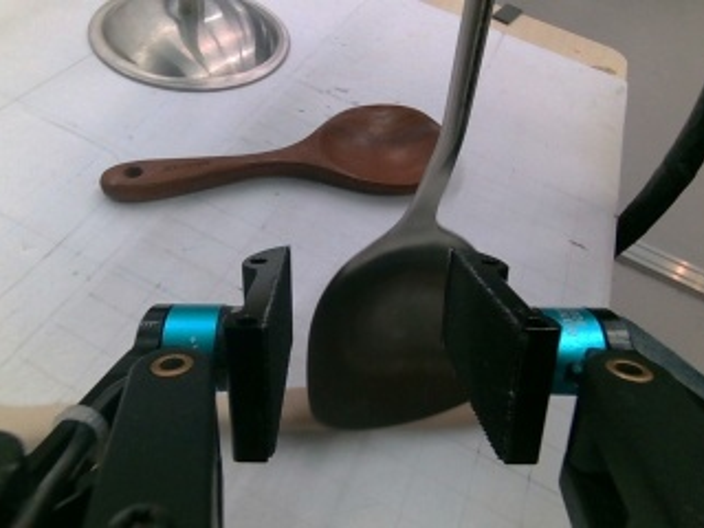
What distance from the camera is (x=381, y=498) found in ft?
0.63

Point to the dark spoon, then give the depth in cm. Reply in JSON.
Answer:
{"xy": [298, 166], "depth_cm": 27.9}

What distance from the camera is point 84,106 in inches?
11.45

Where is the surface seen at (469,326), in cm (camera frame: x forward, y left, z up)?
(9.5, -2.3, -1.2)

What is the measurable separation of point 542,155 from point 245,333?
0.33m

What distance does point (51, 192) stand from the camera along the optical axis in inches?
9.73

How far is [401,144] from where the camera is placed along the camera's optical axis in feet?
1.04

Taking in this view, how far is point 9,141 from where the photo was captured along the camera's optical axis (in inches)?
10.32

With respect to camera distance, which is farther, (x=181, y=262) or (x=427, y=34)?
(x=427, y=34)

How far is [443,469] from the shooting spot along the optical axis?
8.09 inches

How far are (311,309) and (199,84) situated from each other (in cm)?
18.6

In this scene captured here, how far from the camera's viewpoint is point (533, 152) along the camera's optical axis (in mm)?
354

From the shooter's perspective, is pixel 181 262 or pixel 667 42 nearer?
pixel 181 262

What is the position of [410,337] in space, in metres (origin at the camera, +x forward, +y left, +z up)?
(0.163, -0.019, -0.025)

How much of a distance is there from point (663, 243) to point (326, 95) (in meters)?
1.28

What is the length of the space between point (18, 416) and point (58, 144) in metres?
0.17

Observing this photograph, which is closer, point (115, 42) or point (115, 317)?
point (115, 317)

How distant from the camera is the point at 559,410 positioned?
23.4 centimetres
